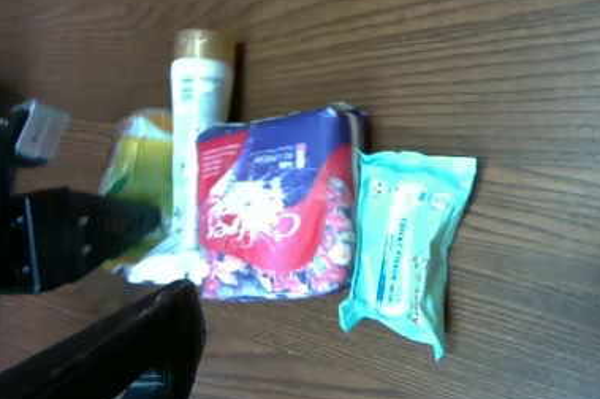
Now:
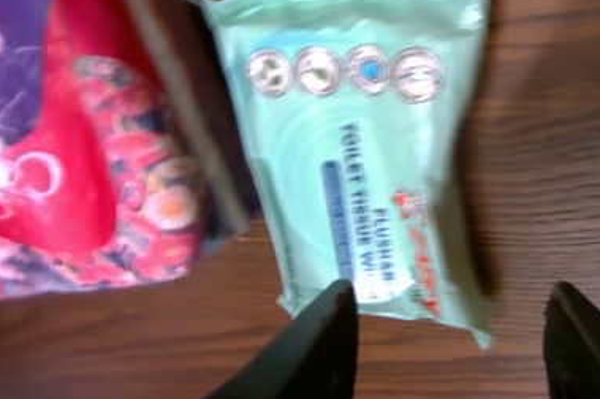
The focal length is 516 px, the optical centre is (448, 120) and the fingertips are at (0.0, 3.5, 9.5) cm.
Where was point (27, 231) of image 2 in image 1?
[256, 256]
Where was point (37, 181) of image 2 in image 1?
[283, 228]
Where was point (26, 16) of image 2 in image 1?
[317, 156]
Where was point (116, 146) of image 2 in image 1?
[330, 218]
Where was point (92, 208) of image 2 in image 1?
[304, 246]
